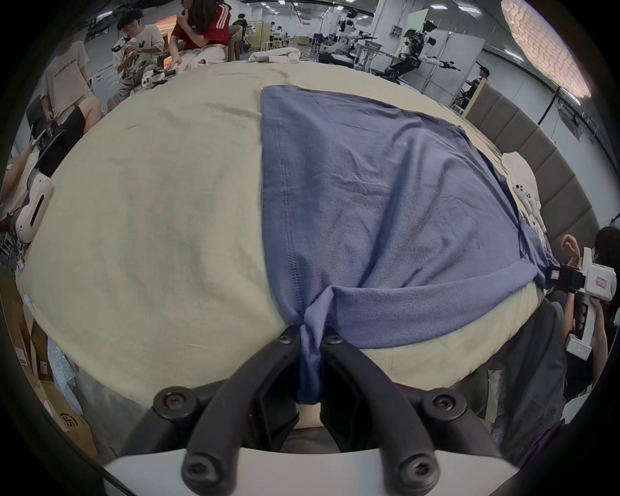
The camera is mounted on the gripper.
(1) What distance separates the point at (241, 125) from the camera (cm)?
Solution: 19.2
(2) Estimate how far from the lens the point at (466, 234) is. (Unit: cm)
Solution: 17.1
(3) What's the distance to the point at (173, 347) from the camera position (cm)?
Solution: 9.0
(4) Which is farther out, the point at (258, 342) or the point at (374, 199)?
Solution: point at (374, 199)
(5) If I'm looking through this camera, how far away is the point at (373, 243) (cm)?
Solution: 14.7
(6) Say the depth of the point at (340, 265). (Unit: cm)
Solution: 13.2
